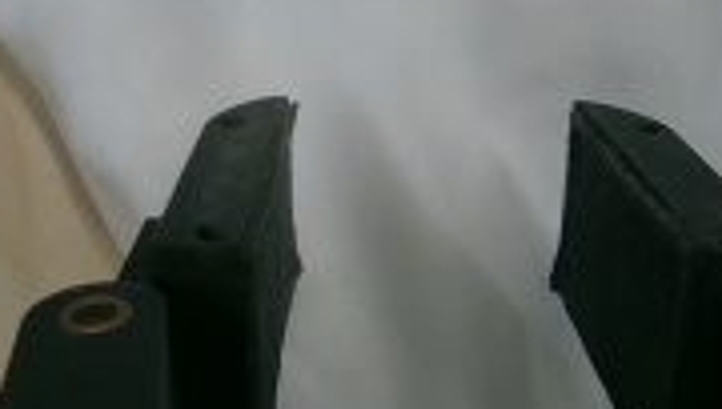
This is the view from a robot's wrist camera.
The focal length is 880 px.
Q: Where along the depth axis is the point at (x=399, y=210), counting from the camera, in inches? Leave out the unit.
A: 5.0
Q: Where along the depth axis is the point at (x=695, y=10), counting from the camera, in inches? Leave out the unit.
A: 5.5
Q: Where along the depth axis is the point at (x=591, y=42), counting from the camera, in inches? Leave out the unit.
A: 5.4
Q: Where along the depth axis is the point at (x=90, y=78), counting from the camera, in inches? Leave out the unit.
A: 5.3
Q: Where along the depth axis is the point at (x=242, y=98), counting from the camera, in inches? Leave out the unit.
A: 5.2
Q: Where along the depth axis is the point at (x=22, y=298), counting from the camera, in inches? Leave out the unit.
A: 5.0
